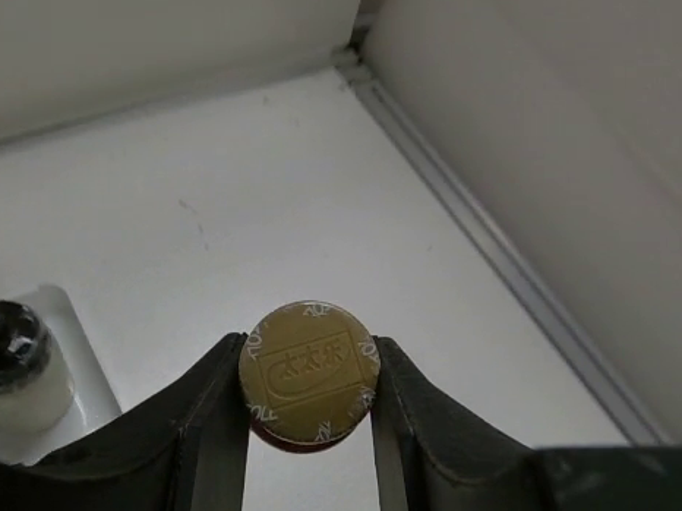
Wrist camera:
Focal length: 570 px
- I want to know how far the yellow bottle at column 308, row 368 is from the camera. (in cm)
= 11.1
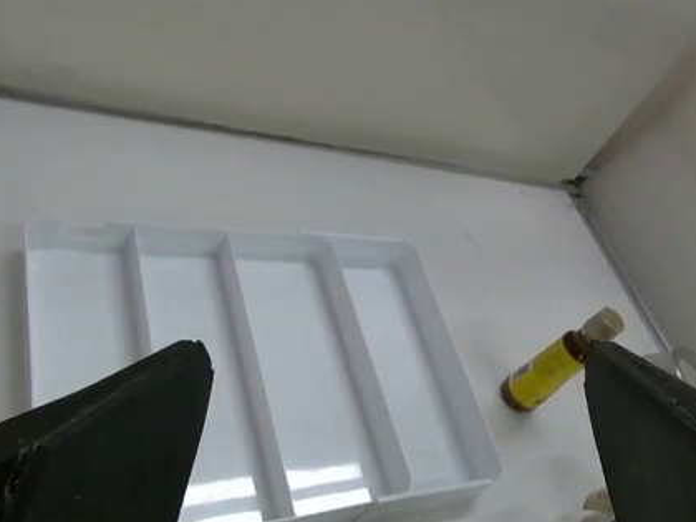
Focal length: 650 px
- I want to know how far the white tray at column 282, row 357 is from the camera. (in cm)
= 57.7
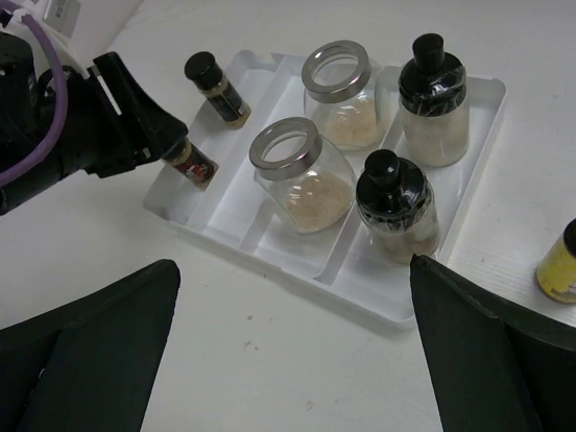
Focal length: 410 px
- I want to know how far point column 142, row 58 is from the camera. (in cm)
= 72.2
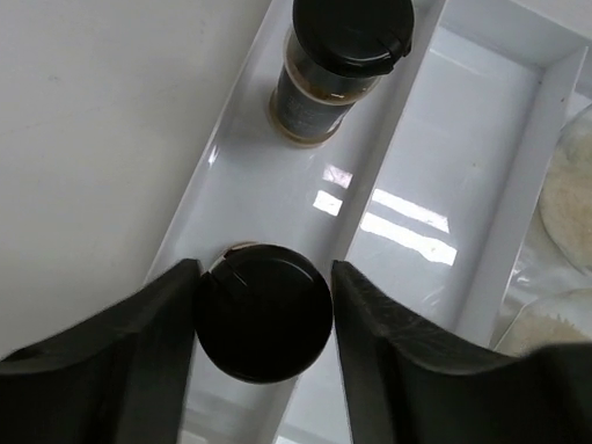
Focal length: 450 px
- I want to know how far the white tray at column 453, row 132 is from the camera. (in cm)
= 26.1
